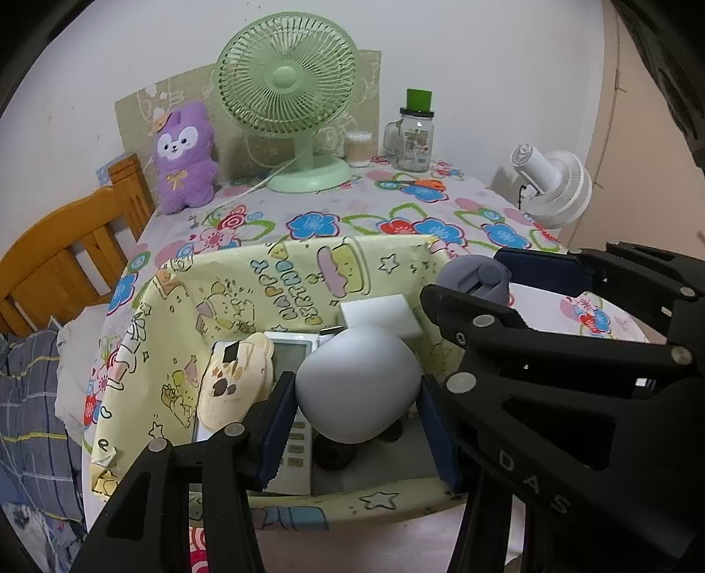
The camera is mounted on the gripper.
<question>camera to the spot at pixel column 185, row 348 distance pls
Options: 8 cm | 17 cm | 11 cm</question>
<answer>17 cm</answer>
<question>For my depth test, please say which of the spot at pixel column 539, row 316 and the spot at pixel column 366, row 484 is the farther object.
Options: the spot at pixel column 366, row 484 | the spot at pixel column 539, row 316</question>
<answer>the spot at pixel column 539, row 316</answer>
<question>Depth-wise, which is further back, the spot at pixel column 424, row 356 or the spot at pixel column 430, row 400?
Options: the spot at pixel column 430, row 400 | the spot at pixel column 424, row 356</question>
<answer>the spot at pixel column 424, row 356</answer>
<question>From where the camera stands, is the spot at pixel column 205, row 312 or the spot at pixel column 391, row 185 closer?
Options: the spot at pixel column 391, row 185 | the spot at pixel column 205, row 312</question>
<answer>the spot at pixel column 205, row 312</answer>
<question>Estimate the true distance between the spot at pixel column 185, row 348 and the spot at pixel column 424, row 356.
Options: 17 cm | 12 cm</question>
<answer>17 cm</answer>
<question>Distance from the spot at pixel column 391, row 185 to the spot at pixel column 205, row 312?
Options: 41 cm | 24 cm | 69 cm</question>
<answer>41 cm</answer>
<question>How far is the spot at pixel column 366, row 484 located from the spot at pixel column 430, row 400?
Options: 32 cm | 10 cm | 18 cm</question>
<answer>10 cm</answer>
